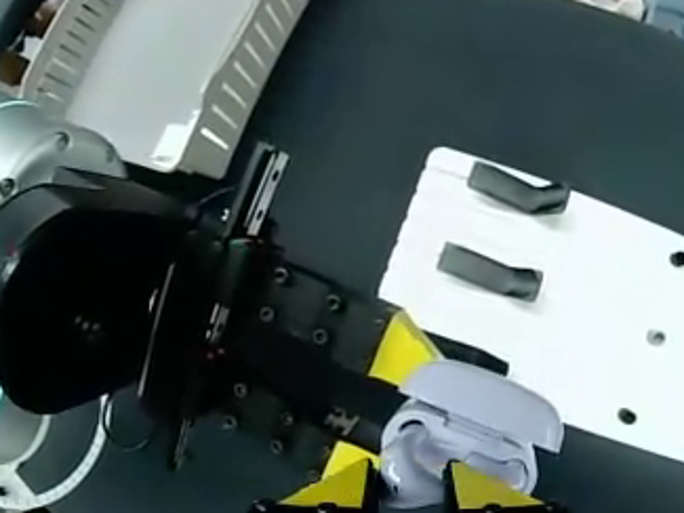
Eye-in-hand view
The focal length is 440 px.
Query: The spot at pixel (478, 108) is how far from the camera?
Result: Roughly 32.4 centimetres
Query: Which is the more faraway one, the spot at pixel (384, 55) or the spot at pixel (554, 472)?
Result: The spot at pixel (384, 55)
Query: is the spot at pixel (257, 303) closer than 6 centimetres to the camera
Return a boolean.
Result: False
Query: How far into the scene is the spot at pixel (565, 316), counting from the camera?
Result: Roughly 27.6 centimetres
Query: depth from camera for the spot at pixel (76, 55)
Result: Roughly 47.4 centimetres
